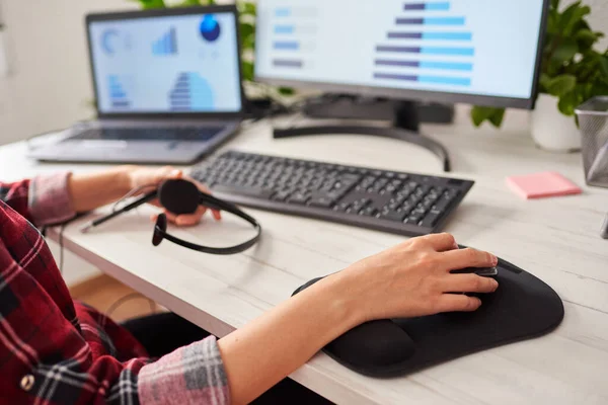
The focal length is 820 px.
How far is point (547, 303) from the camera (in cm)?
92.3
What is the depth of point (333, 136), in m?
1.489
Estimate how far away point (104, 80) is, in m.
1.593
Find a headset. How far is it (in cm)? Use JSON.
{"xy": [183, 206], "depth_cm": 113.9}
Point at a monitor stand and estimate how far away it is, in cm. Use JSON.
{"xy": [395, 132], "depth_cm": 142.6}
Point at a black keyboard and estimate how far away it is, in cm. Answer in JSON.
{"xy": [334, 191], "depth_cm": 114.9}
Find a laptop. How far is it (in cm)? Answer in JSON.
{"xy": [157, 87], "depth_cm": 156.8}
